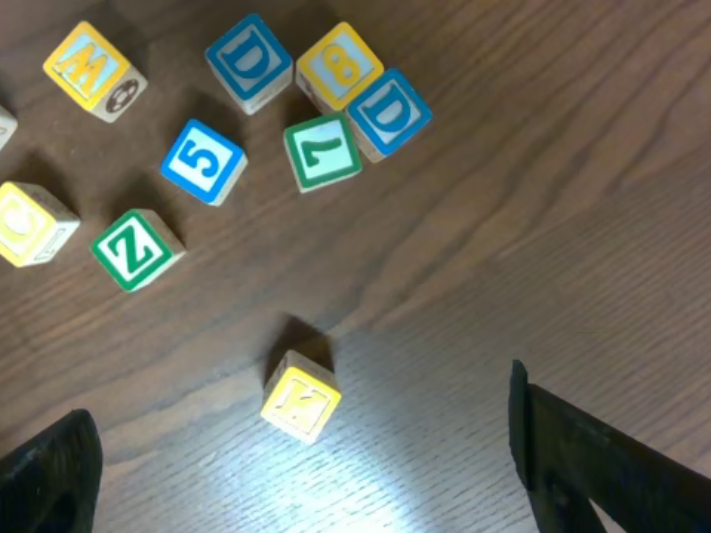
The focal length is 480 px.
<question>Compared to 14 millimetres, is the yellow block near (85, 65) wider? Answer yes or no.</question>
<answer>yes</answer>
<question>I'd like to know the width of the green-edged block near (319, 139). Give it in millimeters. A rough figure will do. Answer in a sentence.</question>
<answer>From the image, the width of the green-edged block near (319, 139) is estimated at 31 millimetres.</answer>
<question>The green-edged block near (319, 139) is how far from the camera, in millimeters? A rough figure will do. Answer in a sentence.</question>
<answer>From where the picture was taken, the green-edged block near (319, 139) is about 225 millimetres away.</answer>
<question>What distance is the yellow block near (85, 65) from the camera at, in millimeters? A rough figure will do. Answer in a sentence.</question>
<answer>The yellow block near (85, 65) lies at roughly 219 millimetres from the camera.</answer>
